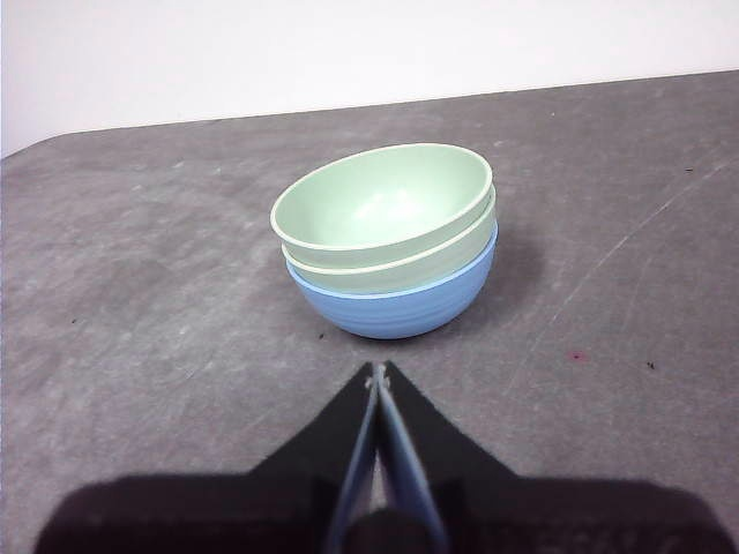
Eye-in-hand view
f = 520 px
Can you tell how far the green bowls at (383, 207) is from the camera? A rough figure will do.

~39 centimetres

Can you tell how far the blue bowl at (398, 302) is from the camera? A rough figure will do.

~28 centimetres

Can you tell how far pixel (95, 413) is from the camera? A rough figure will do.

~32 centimetres

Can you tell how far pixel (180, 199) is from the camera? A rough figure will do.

~60 centimetres

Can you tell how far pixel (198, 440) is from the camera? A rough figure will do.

~29 centimetres

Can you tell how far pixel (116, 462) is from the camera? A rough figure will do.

~29 centimetres

